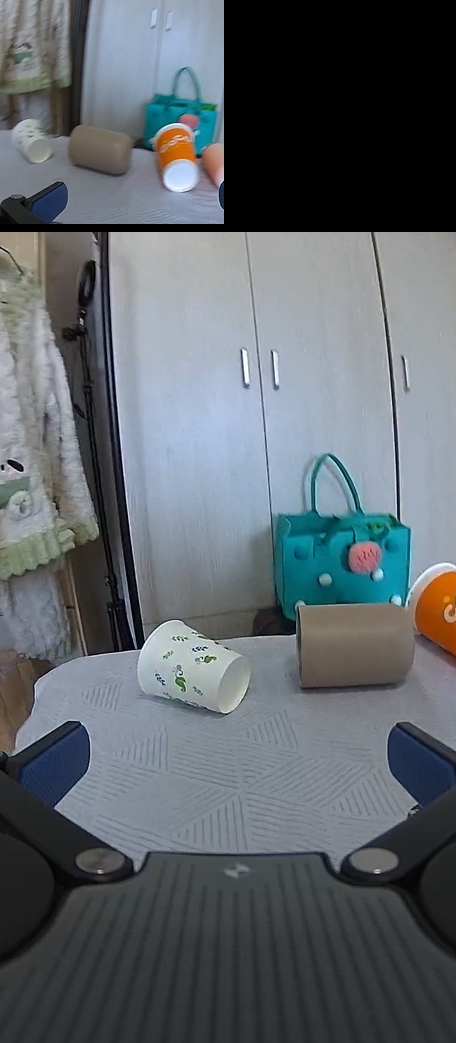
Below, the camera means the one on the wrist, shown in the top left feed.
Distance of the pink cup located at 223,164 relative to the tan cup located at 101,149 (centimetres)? As the crow flies, the tan cup located at 101,149 to the pink cup located at 223,164 is 22.3 centimetres.
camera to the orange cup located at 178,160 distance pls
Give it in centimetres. Measured from the camera, the orange cup located at 178,160 is 39.1 centimetres away.
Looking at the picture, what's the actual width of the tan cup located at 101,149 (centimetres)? From the image, the width of the tan cup located at 101,149 is estimated at 8.0 centimetres.
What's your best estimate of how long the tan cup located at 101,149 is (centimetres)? The true length of the tan cup located at 101,149, not its pixel size, is 11.7 centimetres.
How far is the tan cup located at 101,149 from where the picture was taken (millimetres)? From the lens, the tan cup located at 101,149 is about 412 millimetres away.
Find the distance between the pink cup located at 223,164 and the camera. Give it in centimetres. From the viewpoint of this photo, the pink cup located at 223,164 is 41.0 centimetres away.
